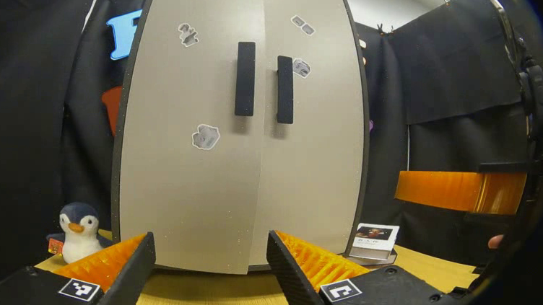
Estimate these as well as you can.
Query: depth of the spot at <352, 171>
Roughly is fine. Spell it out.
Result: five hundred twenty-four millimetres
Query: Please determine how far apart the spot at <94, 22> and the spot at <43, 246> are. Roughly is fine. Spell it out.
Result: one thousand three hundred fifty-one millimetres
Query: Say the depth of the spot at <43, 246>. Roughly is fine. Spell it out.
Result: five hundred thirty-four millimetres
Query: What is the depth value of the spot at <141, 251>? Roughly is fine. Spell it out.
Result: one hundred thirteen millimetres
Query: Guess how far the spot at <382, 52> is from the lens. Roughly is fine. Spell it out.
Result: one thousand one hundred forty-four millimetres
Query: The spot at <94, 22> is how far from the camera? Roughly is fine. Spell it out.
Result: eight hundred twenty millimetres
